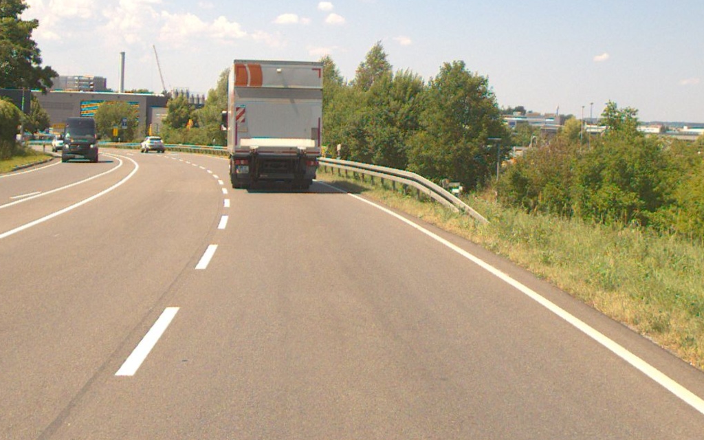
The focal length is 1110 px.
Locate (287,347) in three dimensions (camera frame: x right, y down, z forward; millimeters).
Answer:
(-495, 920, 8499)

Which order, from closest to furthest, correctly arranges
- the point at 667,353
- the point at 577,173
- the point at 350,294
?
the point at 667,353
the point at 350,294
the point at 577,173

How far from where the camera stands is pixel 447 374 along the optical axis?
7.54 meters

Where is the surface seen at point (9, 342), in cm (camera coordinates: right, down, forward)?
(-262, 89, 858)

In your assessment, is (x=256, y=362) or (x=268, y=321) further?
(x=268, y=321)

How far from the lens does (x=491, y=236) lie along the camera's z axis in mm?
17193

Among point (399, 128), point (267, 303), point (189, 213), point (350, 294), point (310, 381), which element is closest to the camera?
point (310, 381)

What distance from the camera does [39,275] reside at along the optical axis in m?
12.7

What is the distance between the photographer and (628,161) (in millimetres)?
40088

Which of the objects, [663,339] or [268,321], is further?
[268,321]

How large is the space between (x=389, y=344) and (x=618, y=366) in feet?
5.73

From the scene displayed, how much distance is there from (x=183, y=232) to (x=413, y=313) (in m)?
9.32

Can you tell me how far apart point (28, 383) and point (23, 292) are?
4.34 m

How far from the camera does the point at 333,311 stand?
10.3 m

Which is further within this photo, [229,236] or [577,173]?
[577,173]

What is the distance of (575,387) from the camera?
288 inches

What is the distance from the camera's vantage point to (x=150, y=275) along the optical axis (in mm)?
12980

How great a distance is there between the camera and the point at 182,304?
10563 mm

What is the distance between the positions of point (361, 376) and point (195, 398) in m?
1.23

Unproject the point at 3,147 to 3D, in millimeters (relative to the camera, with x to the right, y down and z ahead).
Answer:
(-19875, -3935, 63077)

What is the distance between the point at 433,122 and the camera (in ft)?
232

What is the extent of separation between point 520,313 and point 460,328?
1.08 m

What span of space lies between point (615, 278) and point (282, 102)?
2014cm
